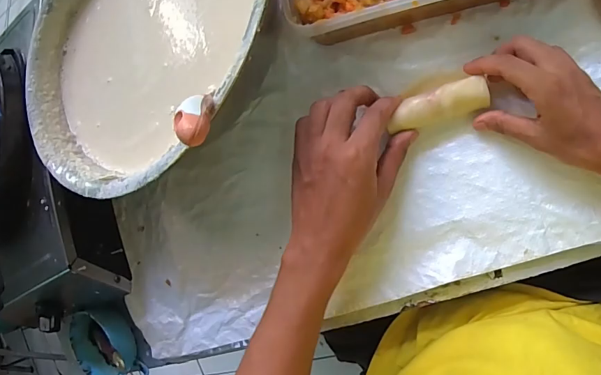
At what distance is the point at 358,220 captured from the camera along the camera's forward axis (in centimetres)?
33.3

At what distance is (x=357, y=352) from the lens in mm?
523

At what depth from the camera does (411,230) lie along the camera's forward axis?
1.247ft

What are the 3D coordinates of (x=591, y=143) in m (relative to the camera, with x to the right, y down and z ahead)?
(0.210, -0.039, 0.264)

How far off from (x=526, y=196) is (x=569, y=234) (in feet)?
0.173

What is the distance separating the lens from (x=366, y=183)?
32.6cm

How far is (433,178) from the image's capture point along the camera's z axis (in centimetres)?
37.4

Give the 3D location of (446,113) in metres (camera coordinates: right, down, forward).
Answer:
(0.121, -0.065, 0.347)

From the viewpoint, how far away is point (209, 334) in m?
0.465

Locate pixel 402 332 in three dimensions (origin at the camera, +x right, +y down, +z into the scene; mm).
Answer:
(108, 159, 444)

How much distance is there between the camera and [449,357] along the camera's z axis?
1.192ft

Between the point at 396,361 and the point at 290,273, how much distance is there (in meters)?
0.186

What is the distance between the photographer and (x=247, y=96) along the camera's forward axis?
0.414m

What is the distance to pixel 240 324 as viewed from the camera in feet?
1.464
